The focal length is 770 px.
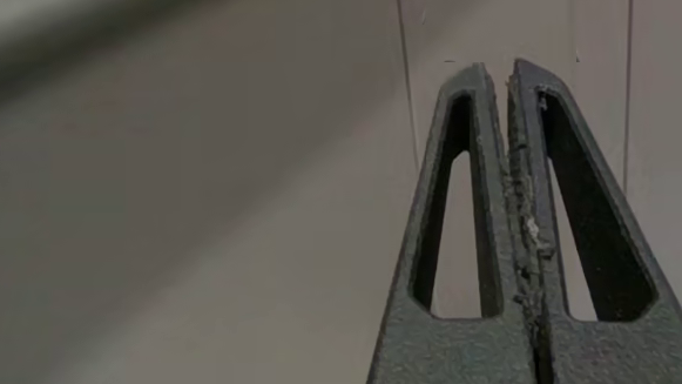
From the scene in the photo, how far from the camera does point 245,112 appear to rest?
0.404m

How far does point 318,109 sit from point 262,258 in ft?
0.304

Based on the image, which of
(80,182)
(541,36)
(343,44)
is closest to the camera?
(80,182)

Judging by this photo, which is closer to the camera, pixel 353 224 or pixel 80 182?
pixel 80 182

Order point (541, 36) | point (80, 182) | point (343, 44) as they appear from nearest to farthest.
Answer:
1. point (80, 182)
2. point (343, 44)
3. point (541, 36)

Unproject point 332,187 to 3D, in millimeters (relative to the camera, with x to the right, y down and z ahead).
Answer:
(-5, -3, 484)

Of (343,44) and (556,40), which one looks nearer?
(343,44)

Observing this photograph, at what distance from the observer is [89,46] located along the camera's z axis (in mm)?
321

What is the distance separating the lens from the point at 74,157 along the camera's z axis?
12.80 inches

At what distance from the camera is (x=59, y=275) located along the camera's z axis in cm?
33.1

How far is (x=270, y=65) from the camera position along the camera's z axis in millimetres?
412

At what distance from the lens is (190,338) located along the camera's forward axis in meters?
0.405

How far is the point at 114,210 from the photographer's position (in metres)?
0.348

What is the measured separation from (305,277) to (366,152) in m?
0.093

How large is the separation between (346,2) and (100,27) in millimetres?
175

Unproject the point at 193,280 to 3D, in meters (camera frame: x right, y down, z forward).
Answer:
(-0.074, 0.044, 0.397)

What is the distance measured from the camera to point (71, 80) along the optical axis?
0.317m

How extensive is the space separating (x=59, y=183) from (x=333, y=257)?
8.52 inches

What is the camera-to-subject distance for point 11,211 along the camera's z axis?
0.308 metres

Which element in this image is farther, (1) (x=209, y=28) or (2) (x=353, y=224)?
(2) (x=353, y=224)

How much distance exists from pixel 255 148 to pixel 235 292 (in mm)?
80

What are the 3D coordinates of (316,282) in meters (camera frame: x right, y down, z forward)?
(-0.015, 0.057, 0.491)

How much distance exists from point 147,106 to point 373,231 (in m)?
0.227
